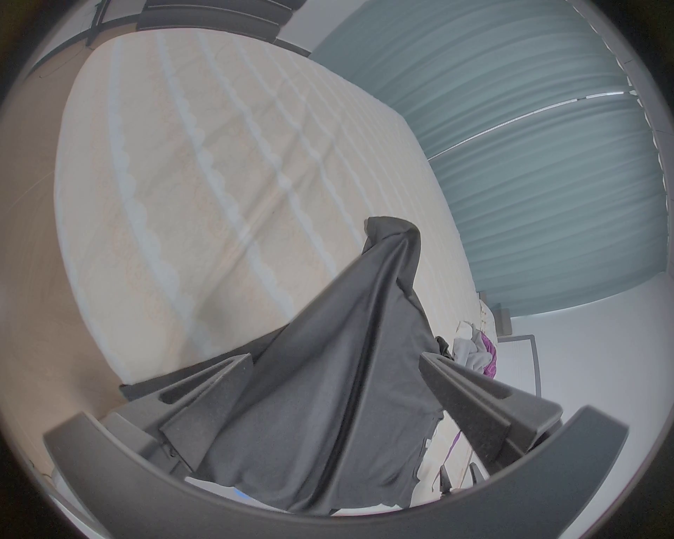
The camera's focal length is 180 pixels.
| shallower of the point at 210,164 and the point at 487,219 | The point at 210,164 |
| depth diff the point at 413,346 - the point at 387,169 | -4 inches |
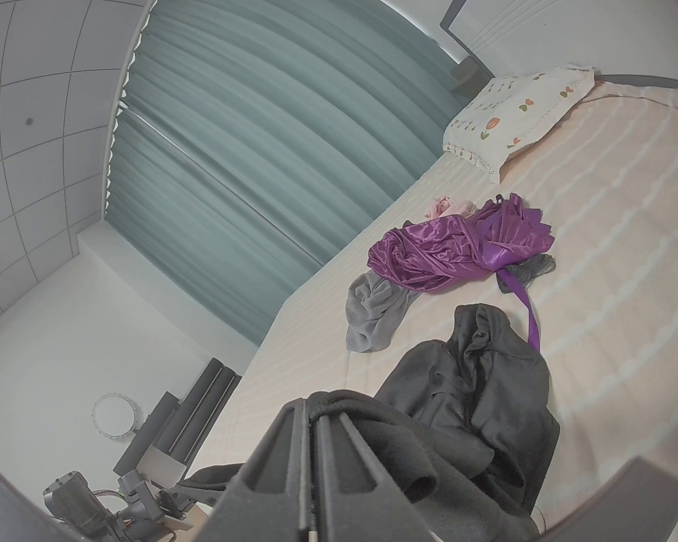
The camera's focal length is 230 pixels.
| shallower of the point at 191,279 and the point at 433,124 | The point at 433,124 |
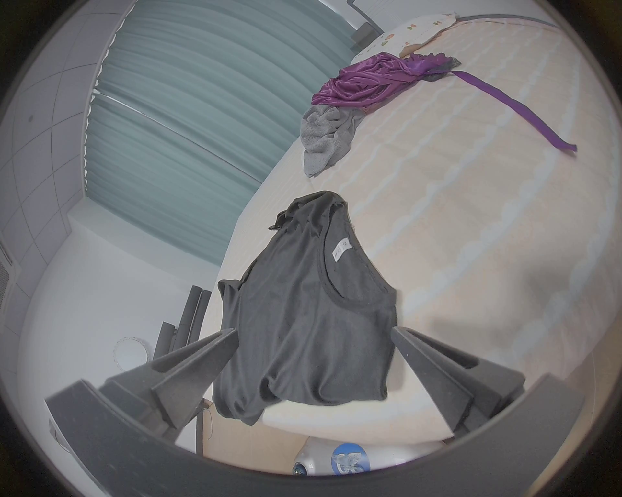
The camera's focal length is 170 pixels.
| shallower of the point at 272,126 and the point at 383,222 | The point at 383,222 |
